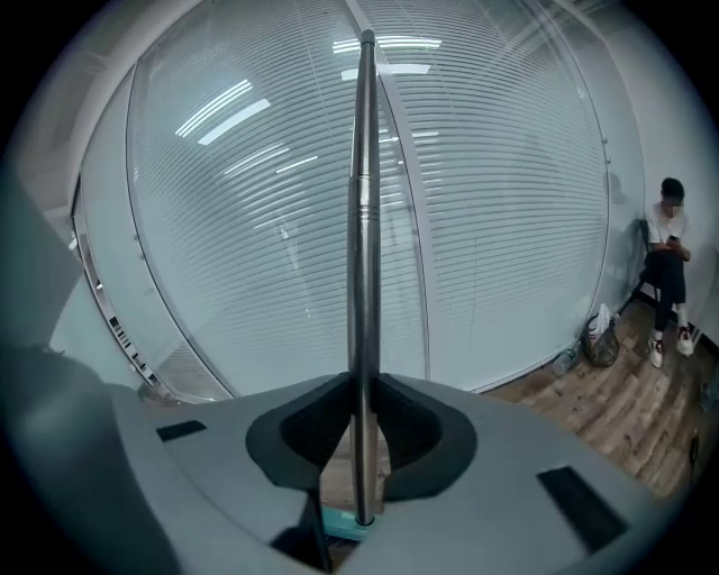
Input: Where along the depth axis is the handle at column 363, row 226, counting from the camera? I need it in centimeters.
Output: 9.8 cm
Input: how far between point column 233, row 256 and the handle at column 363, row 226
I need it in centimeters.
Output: 49.9 cm
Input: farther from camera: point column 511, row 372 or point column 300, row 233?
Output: point column 511, row 372
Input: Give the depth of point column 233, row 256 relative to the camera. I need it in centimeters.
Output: 42.4 cm
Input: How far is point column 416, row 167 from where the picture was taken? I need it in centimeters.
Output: 33.1 cm
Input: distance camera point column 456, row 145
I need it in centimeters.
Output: 30.2 cm
